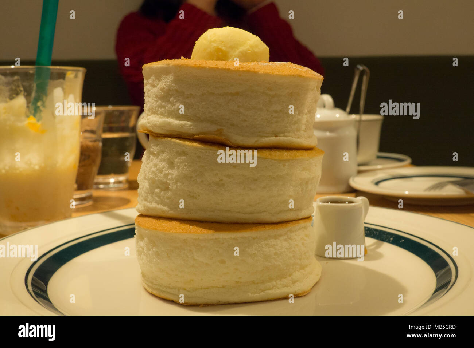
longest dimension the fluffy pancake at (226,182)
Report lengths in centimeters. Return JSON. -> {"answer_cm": 11.8}
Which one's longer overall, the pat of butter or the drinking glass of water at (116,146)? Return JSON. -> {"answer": "drinking glass of water"}
